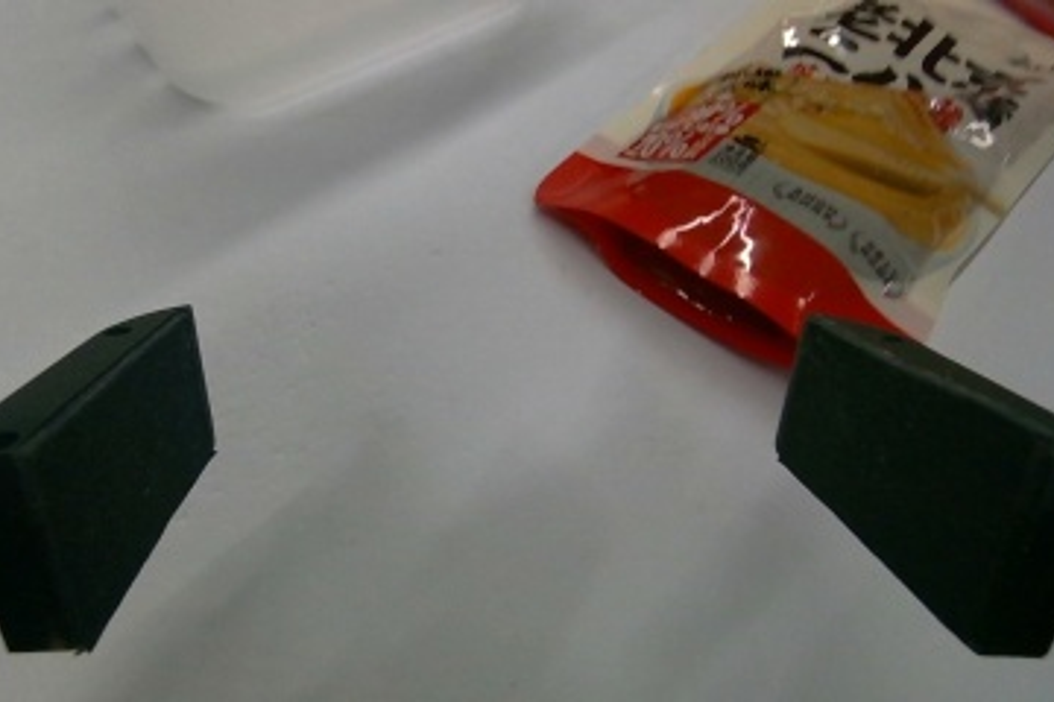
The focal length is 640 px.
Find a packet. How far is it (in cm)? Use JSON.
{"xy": [797, 191], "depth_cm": 13.8}
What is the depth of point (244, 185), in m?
0.17
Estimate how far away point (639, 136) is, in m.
0.17
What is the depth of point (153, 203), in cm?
16.4
